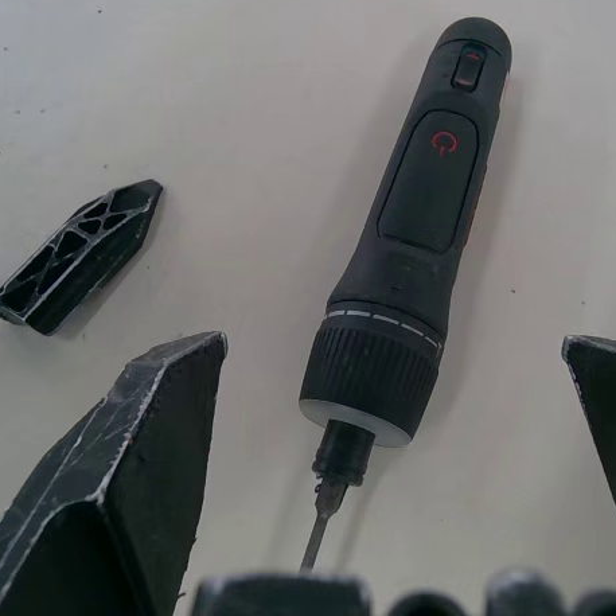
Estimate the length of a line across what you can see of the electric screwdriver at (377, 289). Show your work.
Actual span ≈ 3.2 cm
Edges: (340, 279), (448, 309)
Apparent span = √((448 − 340)² + (309 − 279)²) = 112 px
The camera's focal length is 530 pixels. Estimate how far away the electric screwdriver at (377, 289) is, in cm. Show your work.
Distance from the camera = focal length × actual span / apparent span = 530 × 3.2 / 112 = 15.1 cm
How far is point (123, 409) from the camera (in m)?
0.067
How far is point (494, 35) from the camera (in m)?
0.206
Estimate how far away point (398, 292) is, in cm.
14.7
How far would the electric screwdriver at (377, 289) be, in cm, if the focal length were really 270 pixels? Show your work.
Distance from the camera = focal length × actual span / apparent span = 270 × 3.2 / 112 = 7.7 cm
